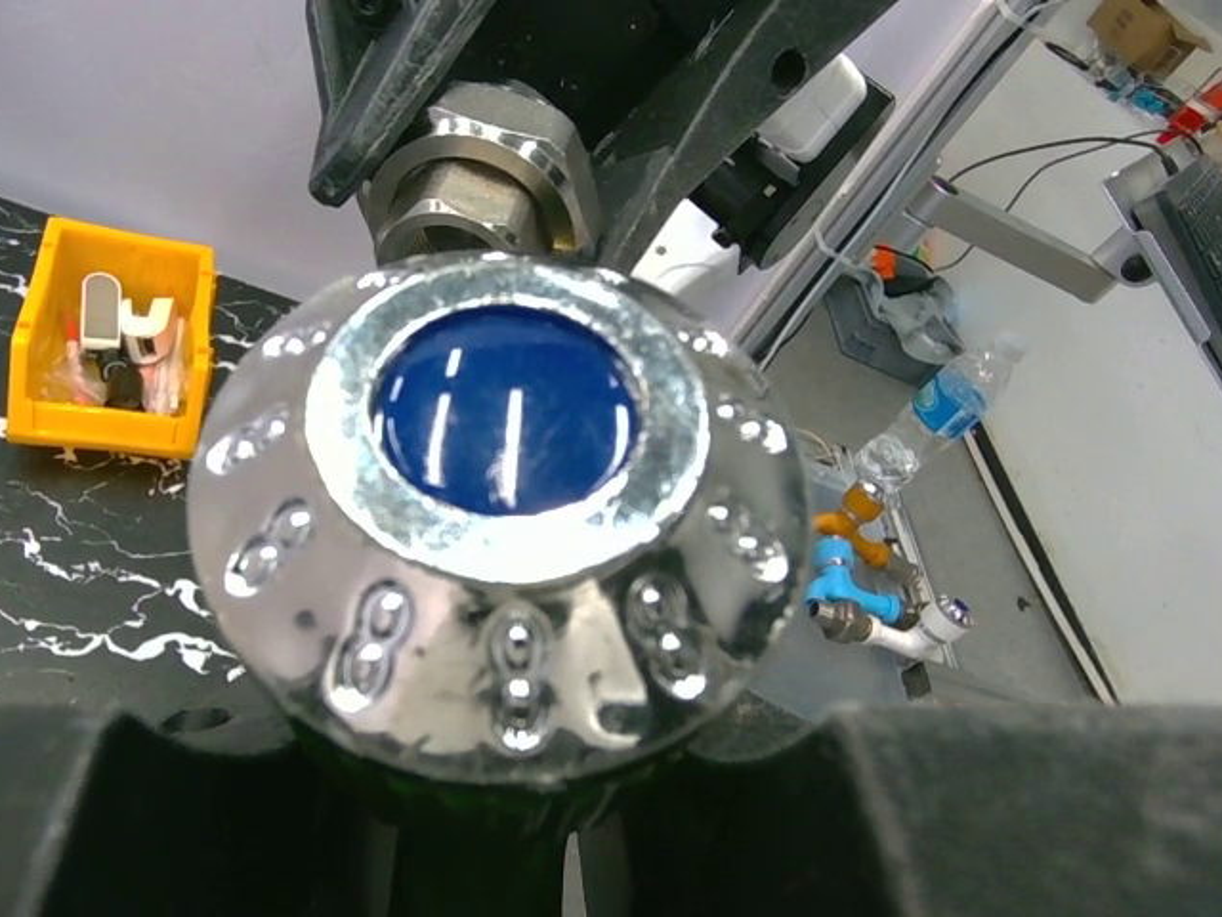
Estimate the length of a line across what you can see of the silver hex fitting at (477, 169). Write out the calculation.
Real size ≈ 3.6 cm
Opposite edges: (375, 175), (591, 164)
Size in the image = √((591 - 375)² + (175 - 164)²) = 216 px
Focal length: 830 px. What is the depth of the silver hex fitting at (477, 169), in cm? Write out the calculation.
Distance from the camera = focal length × real size / size in the image = 830 × 3.6 / 216 = 13.8 cm
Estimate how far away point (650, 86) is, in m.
0.191
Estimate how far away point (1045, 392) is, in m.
2.603
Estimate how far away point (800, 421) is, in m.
2.447
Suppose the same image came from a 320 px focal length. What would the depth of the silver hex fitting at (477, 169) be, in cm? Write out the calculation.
Distance from the camera = focal length × real size / size in the image = 320 × 3.6 / 216 = 5.3 cm
